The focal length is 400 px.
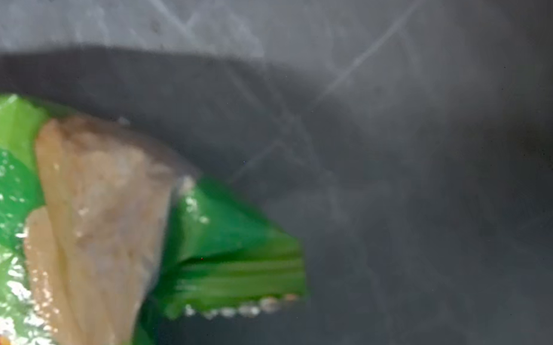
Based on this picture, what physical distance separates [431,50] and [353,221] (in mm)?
30

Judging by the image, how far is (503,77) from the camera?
0.271 feet

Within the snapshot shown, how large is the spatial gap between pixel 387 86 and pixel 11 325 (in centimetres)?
8.8

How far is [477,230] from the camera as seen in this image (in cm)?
8.6

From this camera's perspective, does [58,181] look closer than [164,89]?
Yes

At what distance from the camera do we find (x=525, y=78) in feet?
0.27

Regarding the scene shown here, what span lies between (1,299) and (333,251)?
0.07 meters

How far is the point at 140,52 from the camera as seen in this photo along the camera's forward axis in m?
0.08

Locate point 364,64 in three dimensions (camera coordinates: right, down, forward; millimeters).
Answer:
(14, -17, 82)

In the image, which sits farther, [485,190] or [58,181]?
[485,190]

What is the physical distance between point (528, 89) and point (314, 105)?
3.3cm

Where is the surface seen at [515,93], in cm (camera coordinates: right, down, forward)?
(3.7, -1.1, 8.3)

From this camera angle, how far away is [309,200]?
0.280ft

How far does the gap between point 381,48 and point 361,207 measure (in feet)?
0.09

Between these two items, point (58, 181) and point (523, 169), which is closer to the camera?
point (58, 181)

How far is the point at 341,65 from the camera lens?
3.24 inches

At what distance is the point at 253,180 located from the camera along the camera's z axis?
8.5cm

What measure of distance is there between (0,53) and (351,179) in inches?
3.11

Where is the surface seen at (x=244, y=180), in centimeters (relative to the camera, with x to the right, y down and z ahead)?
(-0.7, 0.2, 8.5)

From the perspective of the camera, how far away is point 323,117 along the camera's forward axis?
3.29 inches

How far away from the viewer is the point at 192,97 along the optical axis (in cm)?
8.3
